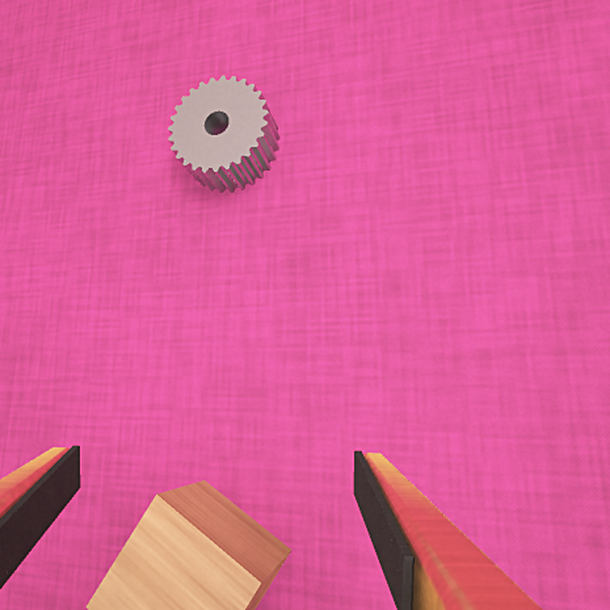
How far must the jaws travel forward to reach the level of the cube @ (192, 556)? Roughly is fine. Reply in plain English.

In the gripper's forward direction, the gap from the tips to the cube @ (192, 556) measures 6 centimeters.

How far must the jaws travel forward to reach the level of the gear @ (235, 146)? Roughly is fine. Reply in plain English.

In the gripper's forward direction, the gap from the tips to the gear @ (235, 146) measures 13 centimeters.

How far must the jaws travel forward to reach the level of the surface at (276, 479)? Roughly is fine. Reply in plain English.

In the gripper's forward direction, the gap from the tips to the surface at (276, 479) measures 10 centimeters.

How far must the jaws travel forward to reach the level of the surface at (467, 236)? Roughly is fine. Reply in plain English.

In the gripper's forward direction, the gap from the tips to the surface at (467, 236) measures 11 centimeters.

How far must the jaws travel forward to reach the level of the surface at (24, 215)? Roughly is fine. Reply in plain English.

In the gripper's forward direction, the gap from the tips to the surface at (24, 215) measures 18 centimeters.

